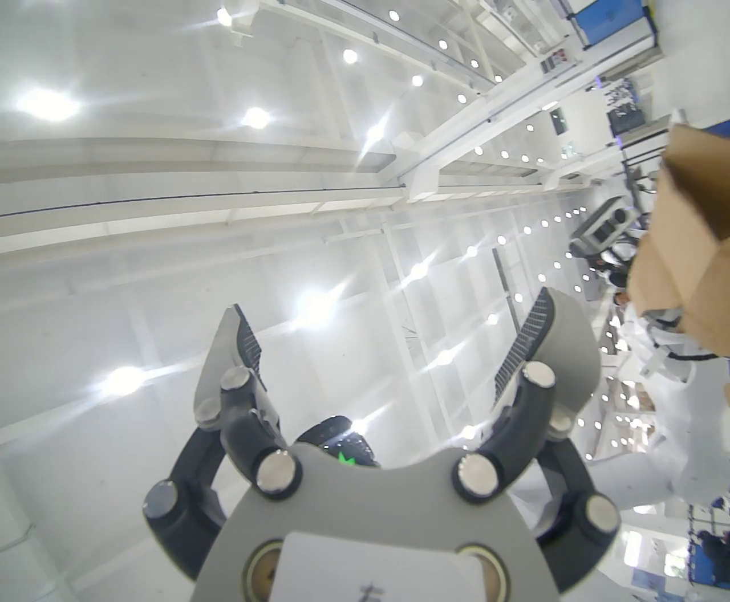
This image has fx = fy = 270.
[request] What's the z-distance of pixel [124, 391] from the camera? [meters]
[reply] About 2.60m.
[request] Please determine how far apart pixel [180, 347] and pixel [344, 296] are. [meters]
[reply] 2.14m or so.
[request] Along the viewing direction, how far away is pixel [560, 230]? [meters]
[reply] Approximately 7.24m.
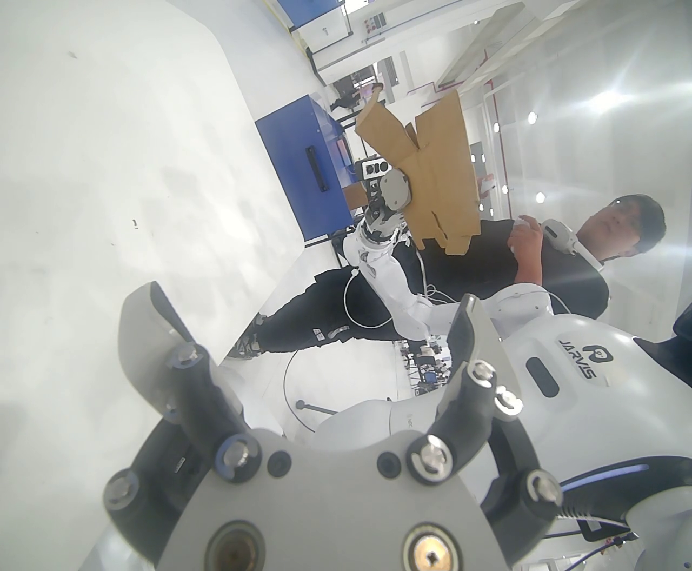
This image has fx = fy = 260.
[request] What's the z-distance of pixel [499, 35] from the camera? [meters]
[reply] About 4.87m.
[request] Please determine how far apart pixel [386, 269] and pixel [456, 77] are. [meters]
[reply] 8.22m or so.
[request] Along the viewing direction, how far away is pixel [456, 77]? [meters]
[reply] Approximately 6.26m.
